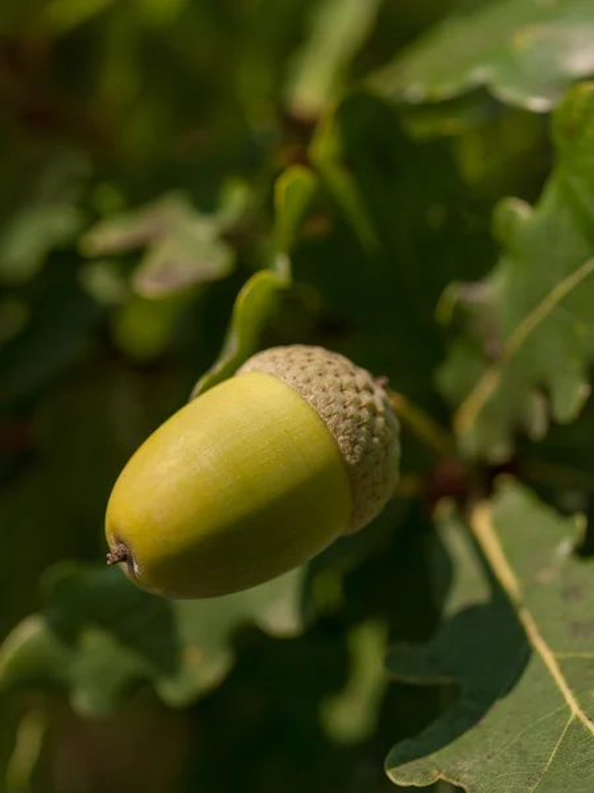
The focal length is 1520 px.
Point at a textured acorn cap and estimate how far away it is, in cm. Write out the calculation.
Location: (345, 418)
Endpoints: (296, 345), (392, 493)
Apparent size = √((392 − 296)² + (493 − 345)²) = 176 px
True size ≈ 1.6 cm
Distance from the camera = focal length × true size / apparent size = 1520 × 1.6 / 176 = 13.8 cm
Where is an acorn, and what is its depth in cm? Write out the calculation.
Location: (256, 475)
Endpoints: (108, 562), (386, 393)
Apparent size = √((386 − 108)² + (562 − 393)²) = 325 px
True size ≈ 2.8 cm
Distance from the camera = focal length × true size / apparent size = 1520 × 2.8 / 325 = 13.1 cm
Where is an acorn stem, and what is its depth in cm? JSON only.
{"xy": [423, 426], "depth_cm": 15.8}
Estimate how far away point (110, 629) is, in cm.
16.2
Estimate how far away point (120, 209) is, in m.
0.19
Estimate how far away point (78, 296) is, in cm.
18.9
